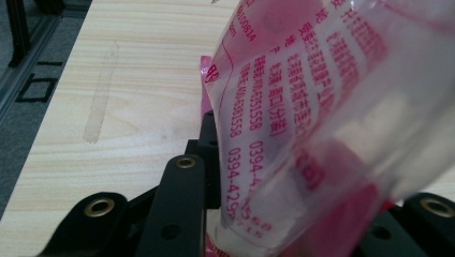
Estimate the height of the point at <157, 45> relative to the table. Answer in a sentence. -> Its height is 0.000m.
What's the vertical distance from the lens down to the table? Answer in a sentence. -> It's 0.132m up.
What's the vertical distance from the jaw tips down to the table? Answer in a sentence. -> The tips are 0.036m up.
